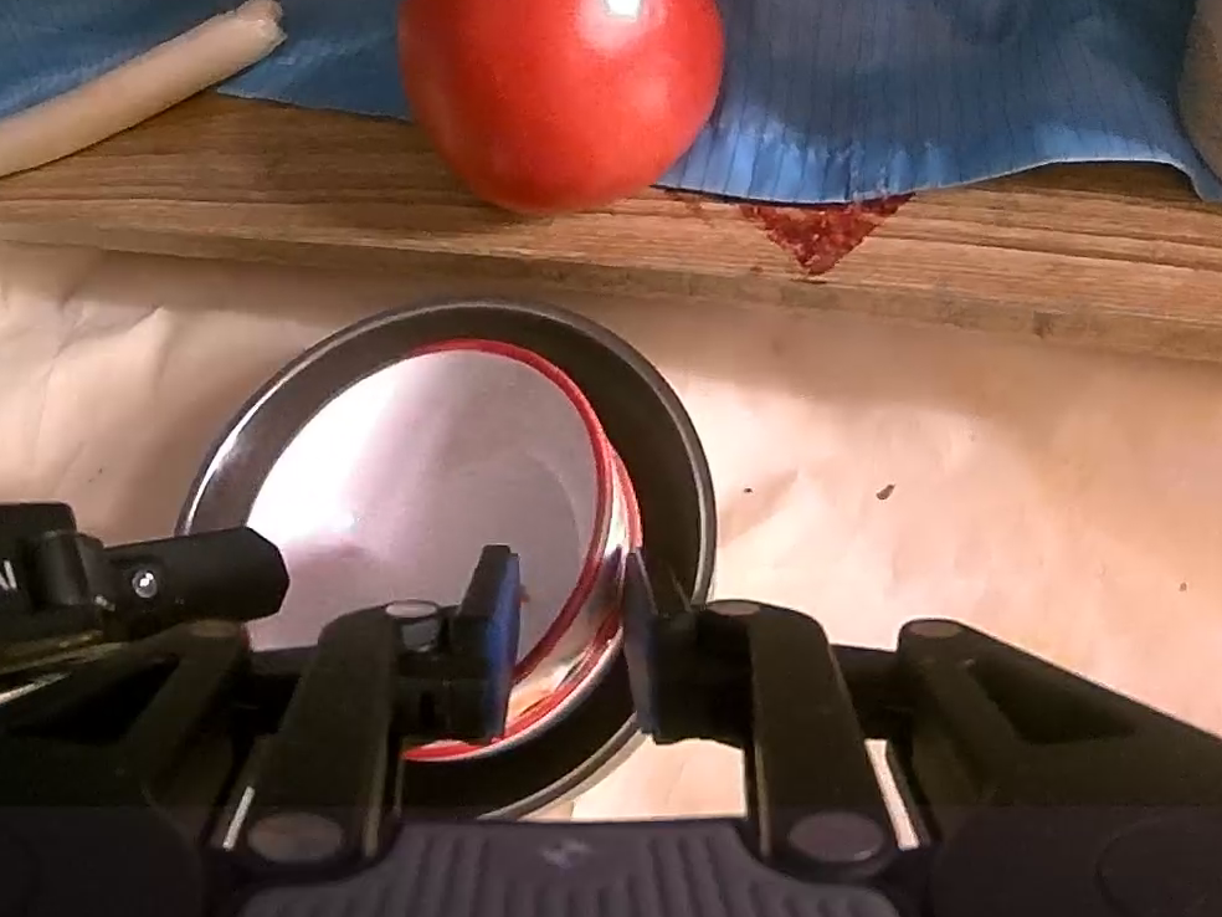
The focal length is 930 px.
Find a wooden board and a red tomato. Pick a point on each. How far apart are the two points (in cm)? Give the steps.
Wooden board: pixel (992, 254), depth: about 18.1 cm
Red tomato: pixel (561, 41), depth: about 17.1 cm
Offset across the image: about 9.9 cm
Depth offset = 18.1 - 17.1 = 1.0 cm
Straight-line distance = sqrt(offset across the image^2 + depth offset^2) = sqrt(9.9^2 + 1.0^2) = 10.0 cm
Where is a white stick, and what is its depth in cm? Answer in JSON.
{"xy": [61, 106], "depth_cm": 27.3}
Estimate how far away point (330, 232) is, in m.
0.233
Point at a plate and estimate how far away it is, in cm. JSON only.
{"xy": [668, 430], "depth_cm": 19.6}
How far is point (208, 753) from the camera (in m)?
0.069
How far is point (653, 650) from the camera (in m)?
0.101
